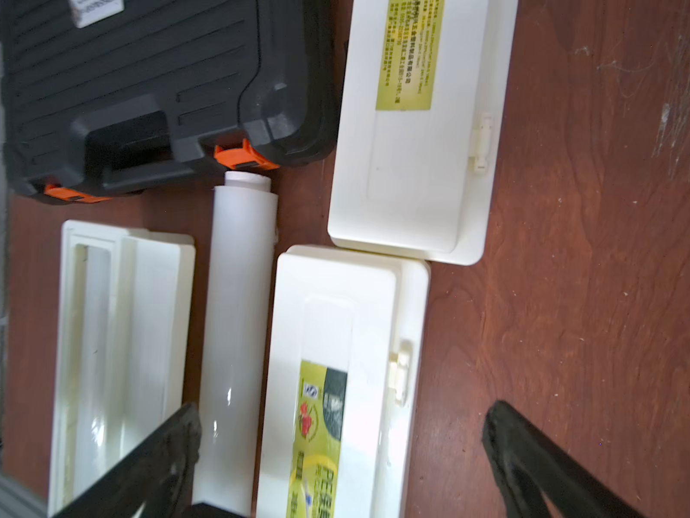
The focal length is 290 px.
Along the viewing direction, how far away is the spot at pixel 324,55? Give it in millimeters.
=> approx. 221 mm
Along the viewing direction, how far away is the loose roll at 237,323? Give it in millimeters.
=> approx. 252 mm
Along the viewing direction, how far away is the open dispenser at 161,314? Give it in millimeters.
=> approx. 228 mm
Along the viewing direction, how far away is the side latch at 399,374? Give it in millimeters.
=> approx. 170 mm
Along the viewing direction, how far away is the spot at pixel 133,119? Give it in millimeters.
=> approx. 240 mm
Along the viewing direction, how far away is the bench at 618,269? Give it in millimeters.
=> approx. 197 mm
